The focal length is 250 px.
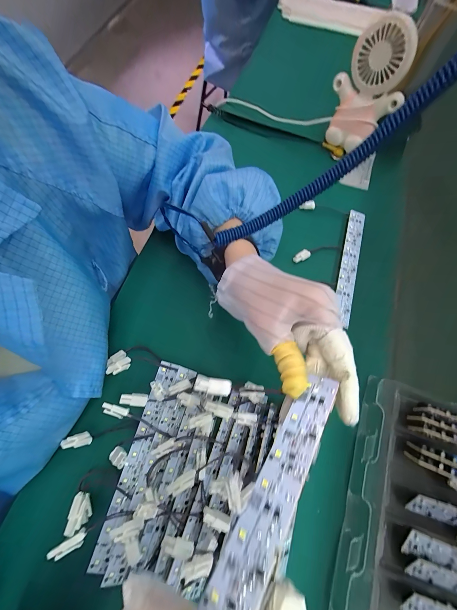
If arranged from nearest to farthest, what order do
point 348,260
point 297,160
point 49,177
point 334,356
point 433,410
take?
point 334,356 < point 49,177 < point 433,410 < point 348,260 < point 297,160

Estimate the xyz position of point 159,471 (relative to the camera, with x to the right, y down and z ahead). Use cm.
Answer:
(-6.9, 17.1, 25.7)

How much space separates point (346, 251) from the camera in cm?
35.7

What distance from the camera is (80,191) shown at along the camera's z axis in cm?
23.2

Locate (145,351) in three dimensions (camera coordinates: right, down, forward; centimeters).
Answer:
(-10.0, 5.8, 31.2)

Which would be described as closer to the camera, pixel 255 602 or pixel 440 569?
pixel 255 602

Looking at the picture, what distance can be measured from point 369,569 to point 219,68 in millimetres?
1702

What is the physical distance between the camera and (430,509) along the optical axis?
23.7cm

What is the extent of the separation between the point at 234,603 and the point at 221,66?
1.64 metres

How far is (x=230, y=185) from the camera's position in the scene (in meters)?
0.25

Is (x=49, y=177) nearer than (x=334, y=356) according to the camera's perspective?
No

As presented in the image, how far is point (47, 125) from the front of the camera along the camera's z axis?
0.635 ft

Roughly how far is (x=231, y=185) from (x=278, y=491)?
0.25 meters

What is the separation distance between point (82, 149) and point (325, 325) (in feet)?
0.76

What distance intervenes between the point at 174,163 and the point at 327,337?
25.3 cm

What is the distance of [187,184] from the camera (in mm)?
289

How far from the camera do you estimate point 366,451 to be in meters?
0.26

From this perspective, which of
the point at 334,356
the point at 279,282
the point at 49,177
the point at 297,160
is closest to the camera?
the point at 334,356

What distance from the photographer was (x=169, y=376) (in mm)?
292

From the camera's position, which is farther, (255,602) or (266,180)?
(266,180)

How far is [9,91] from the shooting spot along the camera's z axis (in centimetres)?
17.4

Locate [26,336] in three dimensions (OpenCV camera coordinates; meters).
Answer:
(-0.124, 0.020, 0.163)

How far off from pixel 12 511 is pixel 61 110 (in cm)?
36.6
